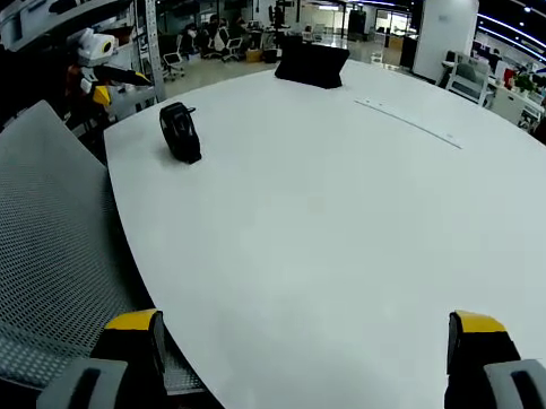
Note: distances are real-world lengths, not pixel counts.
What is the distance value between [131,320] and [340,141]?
0.40m

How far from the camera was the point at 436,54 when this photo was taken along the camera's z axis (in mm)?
3465

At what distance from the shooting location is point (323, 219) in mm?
275

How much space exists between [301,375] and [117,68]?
1.969 feet

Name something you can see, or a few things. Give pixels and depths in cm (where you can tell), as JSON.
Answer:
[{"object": "grey mesh chair", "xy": [24, 243]}, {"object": "tape measure", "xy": [179, 131], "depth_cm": 35.1}]

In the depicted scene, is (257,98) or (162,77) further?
(162,77)

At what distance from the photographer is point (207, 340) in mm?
179

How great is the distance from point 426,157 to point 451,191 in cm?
9.6

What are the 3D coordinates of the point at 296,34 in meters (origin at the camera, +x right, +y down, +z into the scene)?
(0.444, -3.999, 4.592)

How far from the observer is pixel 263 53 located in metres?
4.07

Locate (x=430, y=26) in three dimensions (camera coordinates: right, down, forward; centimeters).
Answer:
(321.8, -386.6, 321.3)

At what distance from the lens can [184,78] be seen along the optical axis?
3.73m

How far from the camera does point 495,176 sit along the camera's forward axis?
1.066 feet

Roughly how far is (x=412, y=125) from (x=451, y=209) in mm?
280

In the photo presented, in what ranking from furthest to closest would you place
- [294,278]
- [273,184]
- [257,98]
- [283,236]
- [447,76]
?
[447,76], [257,98], [273,184], [283,236], [294,278]

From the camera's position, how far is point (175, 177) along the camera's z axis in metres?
0.35

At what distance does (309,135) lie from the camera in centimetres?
42.5

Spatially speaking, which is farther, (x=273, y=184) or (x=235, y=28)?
(x=235, y=28)
